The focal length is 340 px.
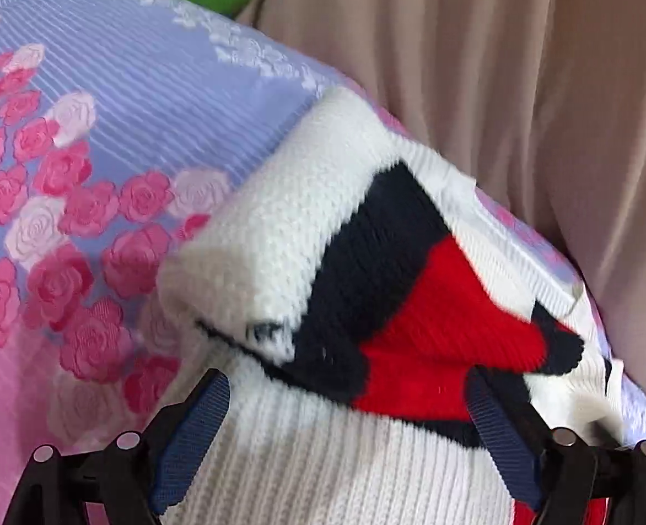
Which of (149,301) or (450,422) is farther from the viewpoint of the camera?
(450,422)

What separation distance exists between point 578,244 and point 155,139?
0.463m

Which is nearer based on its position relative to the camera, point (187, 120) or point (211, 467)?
point (211, 467)

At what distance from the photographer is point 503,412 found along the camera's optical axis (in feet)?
0.241

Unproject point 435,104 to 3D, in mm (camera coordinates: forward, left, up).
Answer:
(336, -123, 179)

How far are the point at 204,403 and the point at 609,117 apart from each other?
38.9cm

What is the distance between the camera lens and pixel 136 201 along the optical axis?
137 millimetres

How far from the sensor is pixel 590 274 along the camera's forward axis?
36.0 cm

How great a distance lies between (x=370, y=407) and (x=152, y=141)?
168 millimetres

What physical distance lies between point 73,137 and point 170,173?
0.064 m

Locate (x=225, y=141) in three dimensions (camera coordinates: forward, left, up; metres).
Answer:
(0.171, 0.053, 0.066)

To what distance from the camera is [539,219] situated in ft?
1.231

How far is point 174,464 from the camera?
6.5cm

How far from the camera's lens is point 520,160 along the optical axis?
1.090 feet

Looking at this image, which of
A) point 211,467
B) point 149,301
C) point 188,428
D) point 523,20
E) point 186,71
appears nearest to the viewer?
point 188,428

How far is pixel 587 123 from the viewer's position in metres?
0.245

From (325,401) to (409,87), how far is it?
0.334 metres

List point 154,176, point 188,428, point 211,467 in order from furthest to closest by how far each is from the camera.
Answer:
point 154,176 > point 211,467 > point 188,428

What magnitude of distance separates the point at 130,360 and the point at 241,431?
0.164 ft

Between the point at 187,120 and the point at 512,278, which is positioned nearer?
the point at 187,120

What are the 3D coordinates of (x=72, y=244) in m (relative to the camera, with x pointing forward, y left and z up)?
(0.116, 0.107, 0.009)

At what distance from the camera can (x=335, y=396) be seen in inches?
5.26

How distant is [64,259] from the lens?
112 mm
